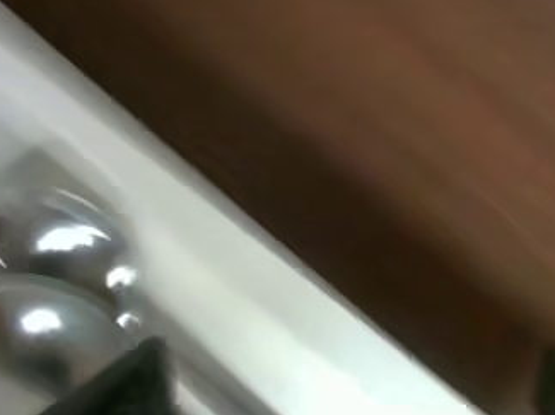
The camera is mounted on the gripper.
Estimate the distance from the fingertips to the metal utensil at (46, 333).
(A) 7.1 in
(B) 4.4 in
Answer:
(A) 7.1 in
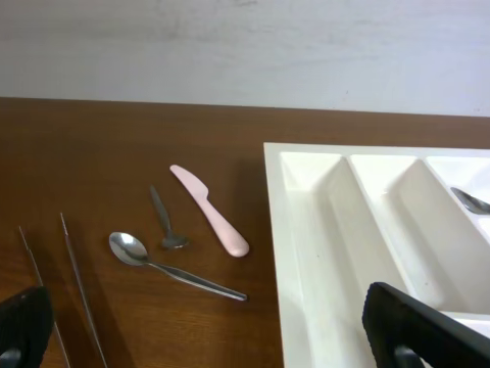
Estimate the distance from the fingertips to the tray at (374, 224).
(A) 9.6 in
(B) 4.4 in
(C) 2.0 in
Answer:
(A) 9.6 in
